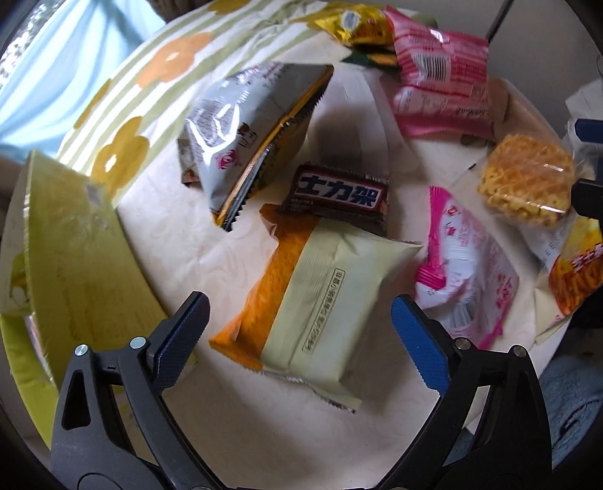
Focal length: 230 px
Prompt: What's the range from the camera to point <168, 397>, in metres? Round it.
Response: About 0.16 metres.

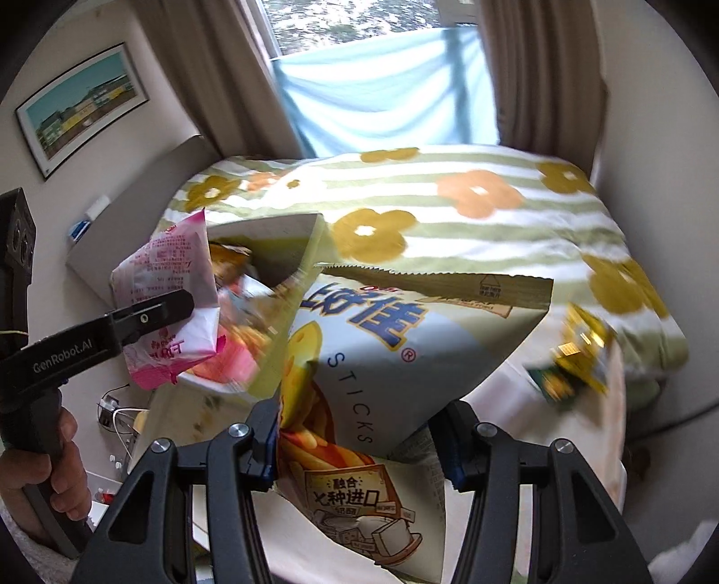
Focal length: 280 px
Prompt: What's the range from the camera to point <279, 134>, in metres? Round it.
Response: About 1.27 metres.

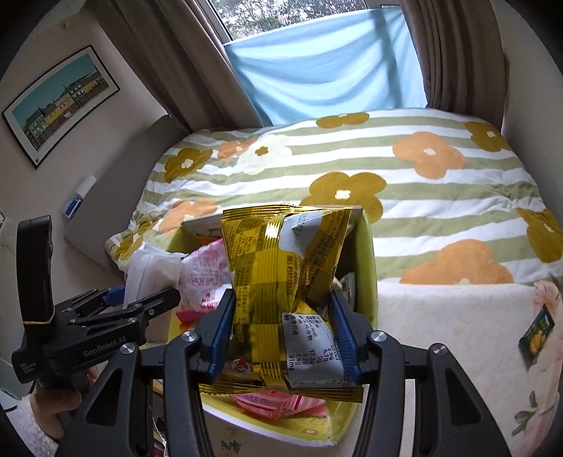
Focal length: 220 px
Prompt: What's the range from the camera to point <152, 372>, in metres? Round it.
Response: About 0.06 metres.

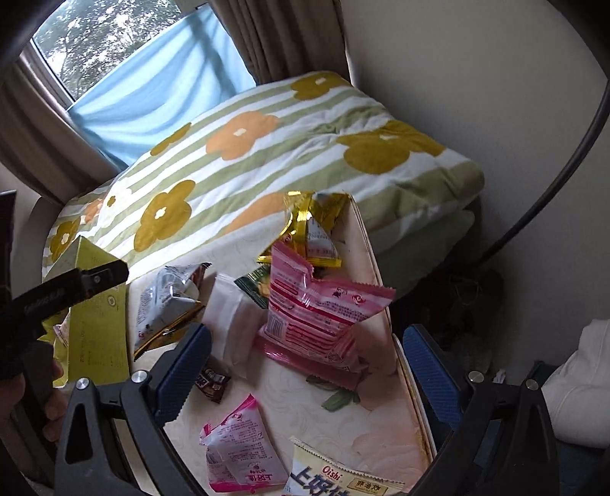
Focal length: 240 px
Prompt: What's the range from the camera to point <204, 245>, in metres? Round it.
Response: About 0.32 metres.

